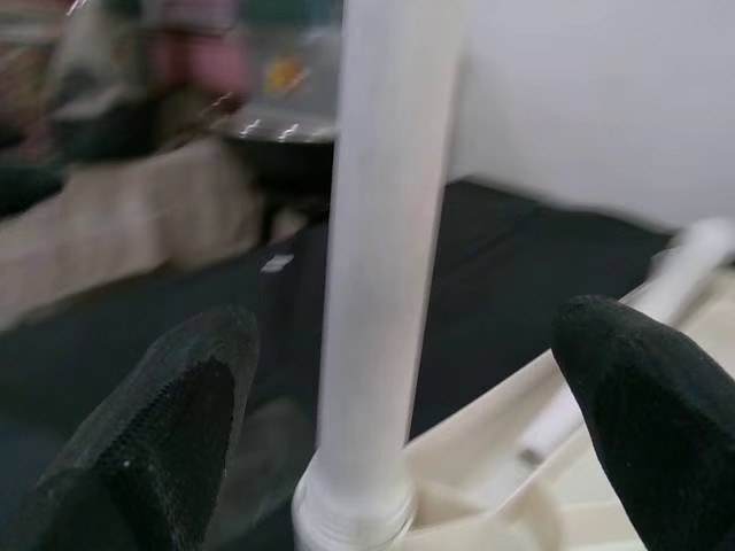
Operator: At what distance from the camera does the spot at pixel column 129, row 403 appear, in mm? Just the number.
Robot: 65
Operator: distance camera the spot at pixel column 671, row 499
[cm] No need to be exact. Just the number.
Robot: 7
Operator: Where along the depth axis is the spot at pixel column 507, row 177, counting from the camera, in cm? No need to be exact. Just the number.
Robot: 88
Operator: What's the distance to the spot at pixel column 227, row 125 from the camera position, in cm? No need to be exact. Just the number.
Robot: 90
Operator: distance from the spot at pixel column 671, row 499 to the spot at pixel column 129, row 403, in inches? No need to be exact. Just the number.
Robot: 3
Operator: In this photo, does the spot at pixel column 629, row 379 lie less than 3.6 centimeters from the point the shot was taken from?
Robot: No.
